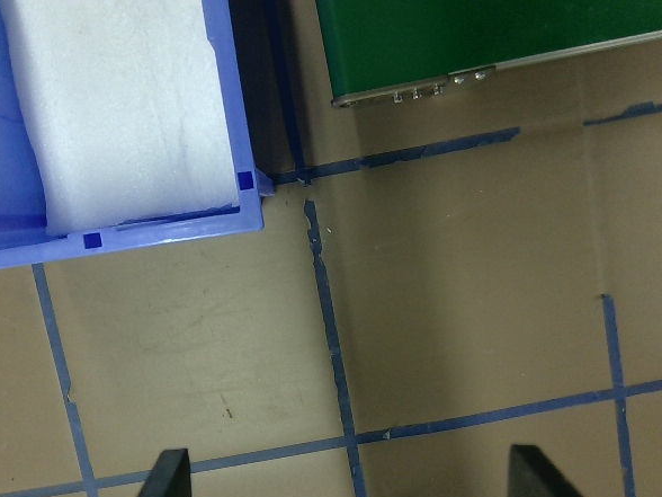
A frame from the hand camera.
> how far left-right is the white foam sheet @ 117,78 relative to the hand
15.8 centimeters to the left
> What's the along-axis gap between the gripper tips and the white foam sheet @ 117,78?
26.0 centimeters
